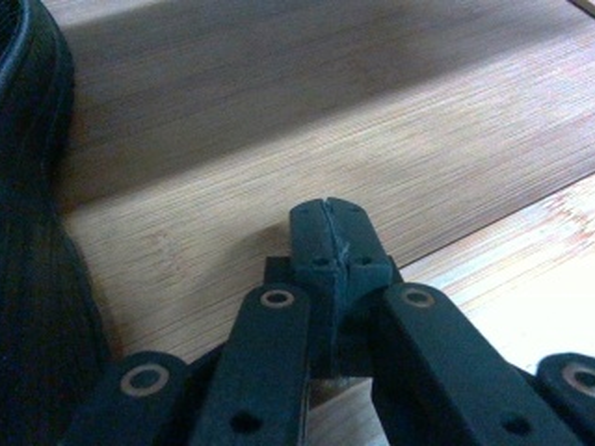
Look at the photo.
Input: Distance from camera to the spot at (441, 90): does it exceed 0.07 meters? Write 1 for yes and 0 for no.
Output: 1
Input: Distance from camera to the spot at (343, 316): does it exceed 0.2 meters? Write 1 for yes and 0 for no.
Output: 0
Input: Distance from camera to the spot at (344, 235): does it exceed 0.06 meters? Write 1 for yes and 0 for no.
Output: 1
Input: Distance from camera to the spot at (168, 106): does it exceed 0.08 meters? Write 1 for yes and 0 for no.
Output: 1
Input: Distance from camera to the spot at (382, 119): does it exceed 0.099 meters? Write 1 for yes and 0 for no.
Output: 1
